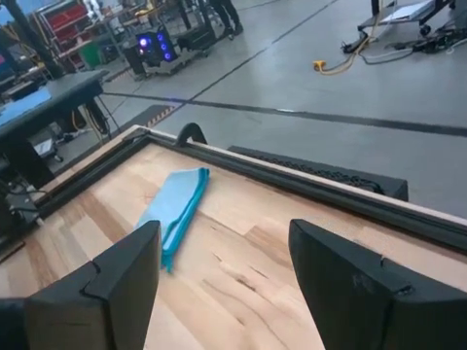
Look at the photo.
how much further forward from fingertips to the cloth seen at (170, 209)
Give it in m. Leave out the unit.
0.368

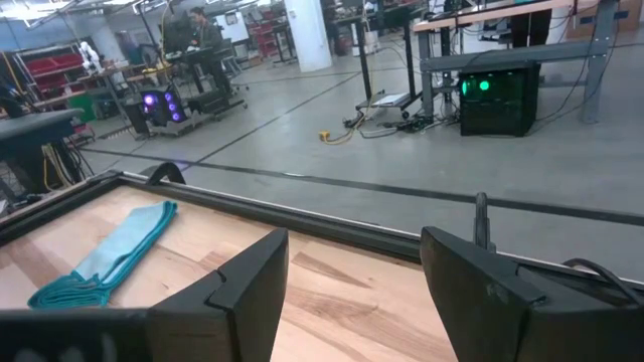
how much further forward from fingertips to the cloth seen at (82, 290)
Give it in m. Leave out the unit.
0.216

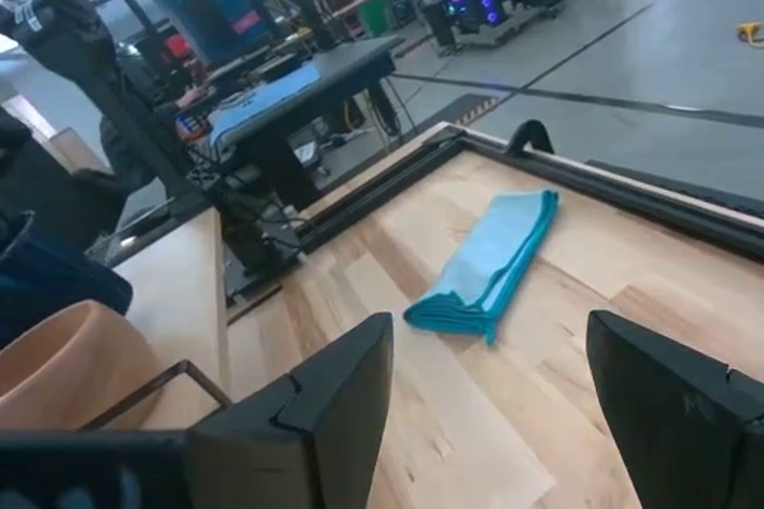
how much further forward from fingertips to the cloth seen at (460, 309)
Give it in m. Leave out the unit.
0.301

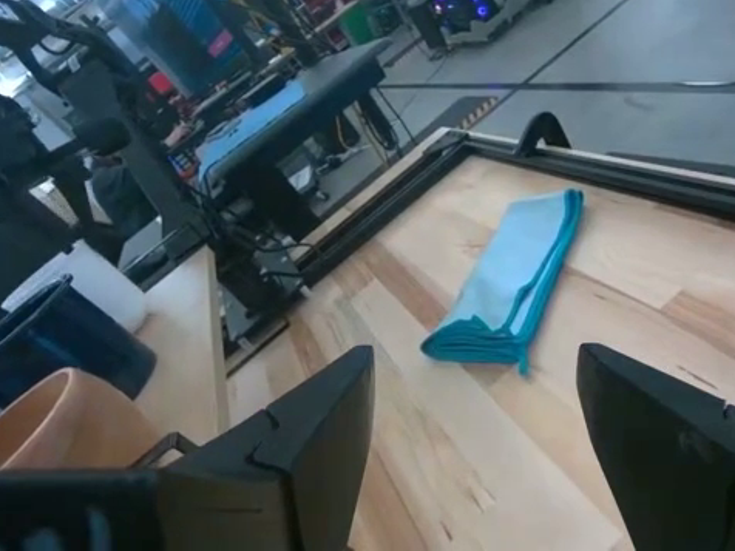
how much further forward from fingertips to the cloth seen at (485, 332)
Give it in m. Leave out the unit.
0.271

